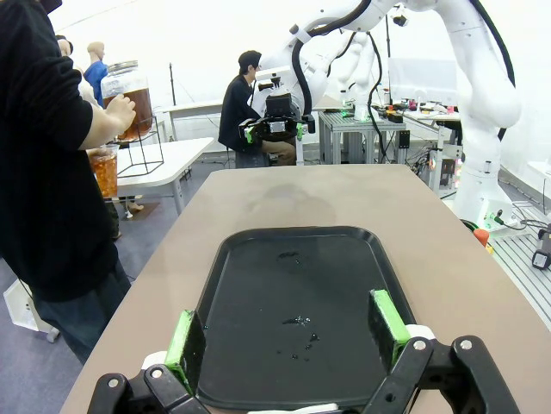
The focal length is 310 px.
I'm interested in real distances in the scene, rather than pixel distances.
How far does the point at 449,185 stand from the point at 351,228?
2599 millimetres

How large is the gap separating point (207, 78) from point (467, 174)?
3.698 metres

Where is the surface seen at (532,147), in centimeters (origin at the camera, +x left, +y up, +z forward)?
(-256.8, 78.6, 238.5)

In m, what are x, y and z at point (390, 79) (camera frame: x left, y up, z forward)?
(-0.930, 1.239, 2.378)

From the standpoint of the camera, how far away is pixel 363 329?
0.356 m

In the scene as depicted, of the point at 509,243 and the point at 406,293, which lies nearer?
the point at 406,293

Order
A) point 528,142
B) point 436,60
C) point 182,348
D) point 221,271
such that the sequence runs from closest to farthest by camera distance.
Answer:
point 182,348 → point 221,271 → point 436,60 → point 528,142

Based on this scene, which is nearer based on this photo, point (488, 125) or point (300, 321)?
point (300, 321)

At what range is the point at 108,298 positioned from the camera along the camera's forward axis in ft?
1.891

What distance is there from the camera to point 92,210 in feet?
1.705

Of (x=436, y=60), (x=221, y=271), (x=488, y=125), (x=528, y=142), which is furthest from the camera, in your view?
(x=528, y=142)

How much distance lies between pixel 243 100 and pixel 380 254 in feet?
6.160

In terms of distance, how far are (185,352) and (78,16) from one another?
4.574 meters

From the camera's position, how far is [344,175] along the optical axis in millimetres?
841

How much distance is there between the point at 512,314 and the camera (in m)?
0.340

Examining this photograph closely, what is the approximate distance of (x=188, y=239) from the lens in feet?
1.861

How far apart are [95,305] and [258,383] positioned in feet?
1.430

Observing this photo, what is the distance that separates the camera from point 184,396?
0.088m

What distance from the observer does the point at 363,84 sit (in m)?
2.375

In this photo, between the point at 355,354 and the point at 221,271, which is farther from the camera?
the point at 221,271

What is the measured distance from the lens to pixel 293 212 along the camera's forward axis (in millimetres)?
647

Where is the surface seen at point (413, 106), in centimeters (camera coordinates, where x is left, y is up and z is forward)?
(-114.1, 101.8, 241.3)

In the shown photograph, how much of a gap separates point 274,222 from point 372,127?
6.522 ft
